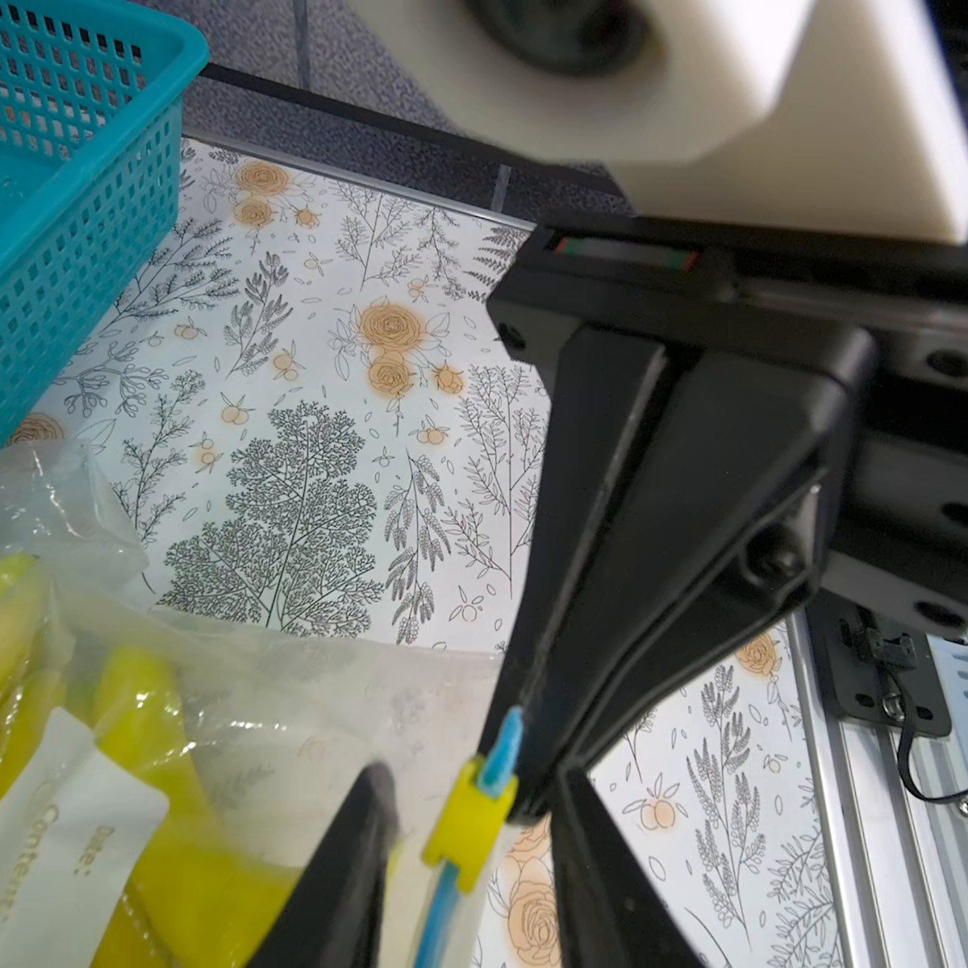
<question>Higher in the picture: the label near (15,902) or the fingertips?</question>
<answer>The fingertips.</answer>
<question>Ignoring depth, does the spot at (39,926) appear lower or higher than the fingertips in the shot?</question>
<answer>Lower.</answer>
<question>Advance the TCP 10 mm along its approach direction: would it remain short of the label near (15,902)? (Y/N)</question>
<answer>Y.</answer>
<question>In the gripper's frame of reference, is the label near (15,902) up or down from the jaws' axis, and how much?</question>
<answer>8.1 cm down.</answer>
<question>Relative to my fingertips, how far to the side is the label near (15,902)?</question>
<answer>12.7 cm to the left.</answer>
